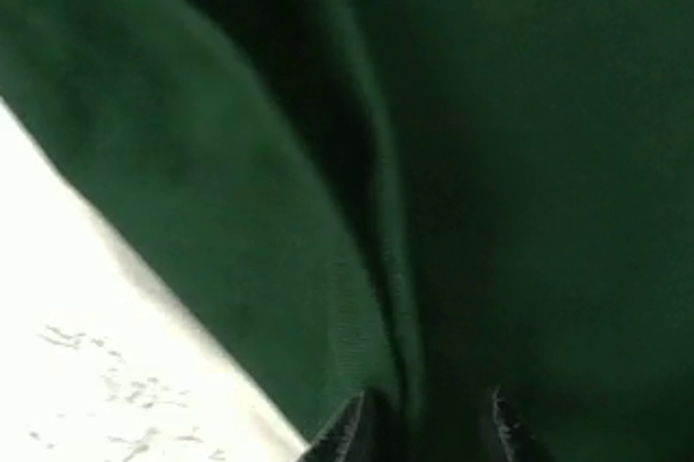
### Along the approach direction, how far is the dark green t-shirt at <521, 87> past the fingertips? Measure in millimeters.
47

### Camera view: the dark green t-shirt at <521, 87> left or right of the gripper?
right

